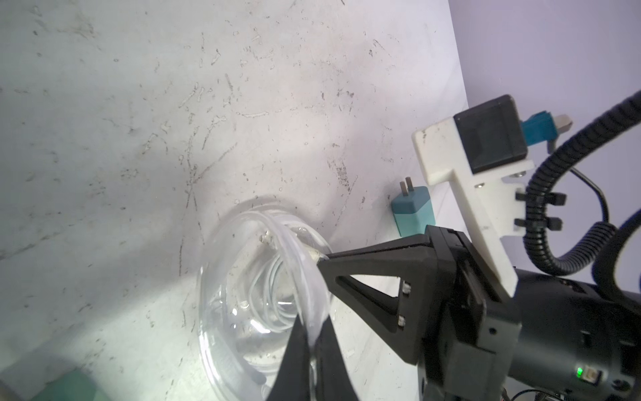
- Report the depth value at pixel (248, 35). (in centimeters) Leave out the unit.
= 16.7
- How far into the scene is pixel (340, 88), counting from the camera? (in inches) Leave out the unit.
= 8.7
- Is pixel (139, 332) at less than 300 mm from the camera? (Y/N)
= Y
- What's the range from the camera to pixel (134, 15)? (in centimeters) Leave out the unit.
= 12.7
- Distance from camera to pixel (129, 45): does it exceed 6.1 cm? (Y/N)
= Y
